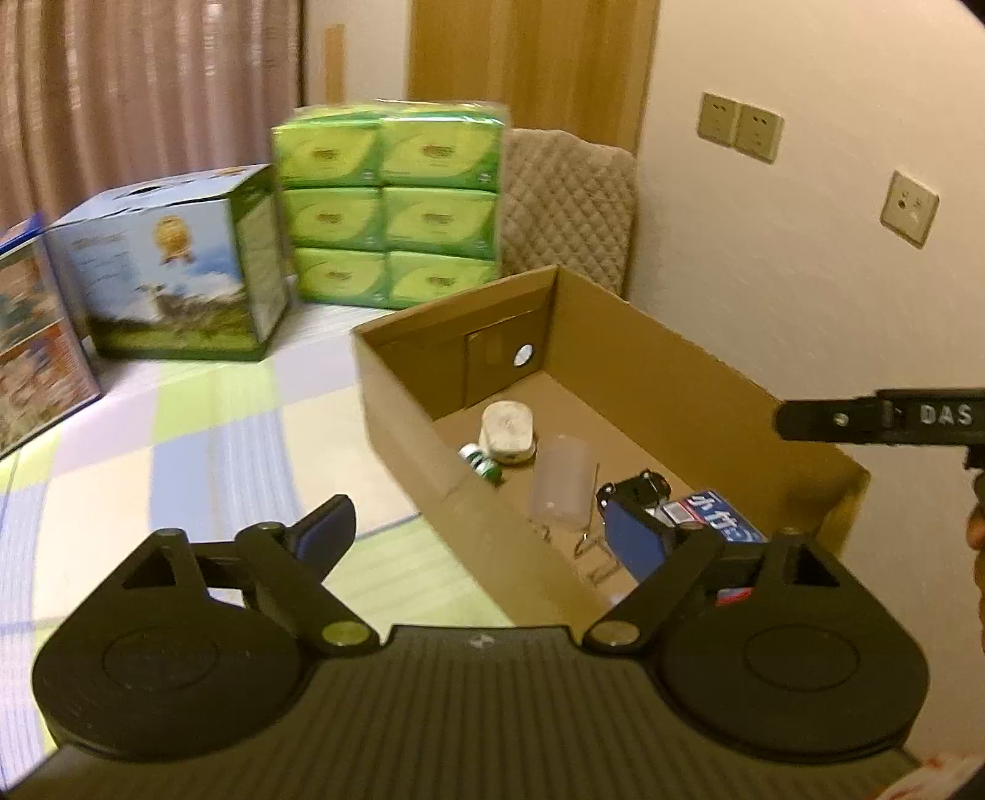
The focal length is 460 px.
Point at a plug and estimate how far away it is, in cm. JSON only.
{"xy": [506, 431], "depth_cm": 38.1}
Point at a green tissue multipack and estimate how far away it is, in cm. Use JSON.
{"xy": [386, 204], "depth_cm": 48.1}
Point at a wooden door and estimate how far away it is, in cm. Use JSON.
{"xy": [522, 63], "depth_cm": 59.6}
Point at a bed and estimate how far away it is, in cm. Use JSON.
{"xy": [204, 431], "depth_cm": 40.1}
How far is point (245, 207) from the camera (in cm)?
39.6
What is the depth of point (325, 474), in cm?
38.0
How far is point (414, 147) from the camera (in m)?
0.436
